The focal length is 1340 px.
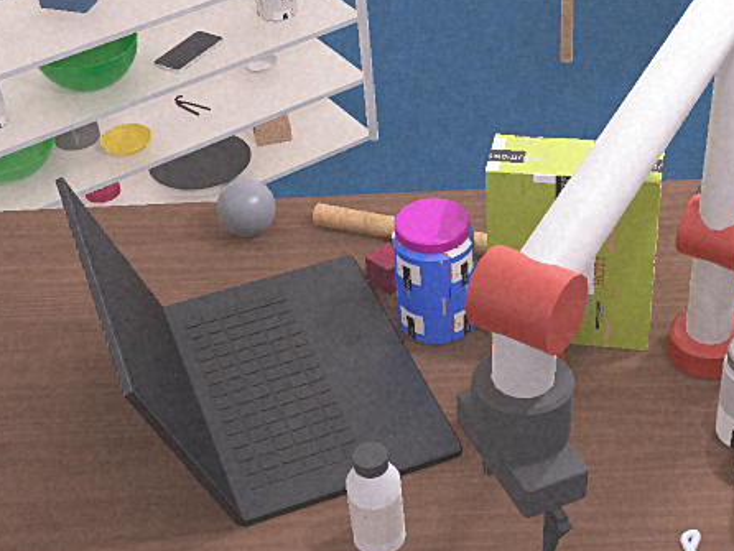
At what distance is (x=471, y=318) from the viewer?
2.984 feet

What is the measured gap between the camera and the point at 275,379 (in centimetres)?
134.7

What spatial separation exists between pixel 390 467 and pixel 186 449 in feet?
0.57

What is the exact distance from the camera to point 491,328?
0.90 meters

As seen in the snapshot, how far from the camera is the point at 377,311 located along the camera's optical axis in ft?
4.64

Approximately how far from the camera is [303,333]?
139.9 cm

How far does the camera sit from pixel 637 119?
0.96 meters

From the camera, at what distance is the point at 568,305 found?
0.89m

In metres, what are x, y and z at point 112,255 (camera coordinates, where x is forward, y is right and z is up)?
(1.334, -0.250, 0.019)

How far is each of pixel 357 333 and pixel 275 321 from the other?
9.0 cm

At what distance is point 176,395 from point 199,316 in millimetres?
205

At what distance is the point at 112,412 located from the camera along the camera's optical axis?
1348 mm

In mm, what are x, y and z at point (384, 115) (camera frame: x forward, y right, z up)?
(2926, 38, 347)

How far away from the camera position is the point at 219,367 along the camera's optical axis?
1.37 m

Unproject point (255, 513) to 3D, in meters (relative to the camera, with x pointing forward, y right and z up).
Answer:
(1.212, -0.101, -0.216)
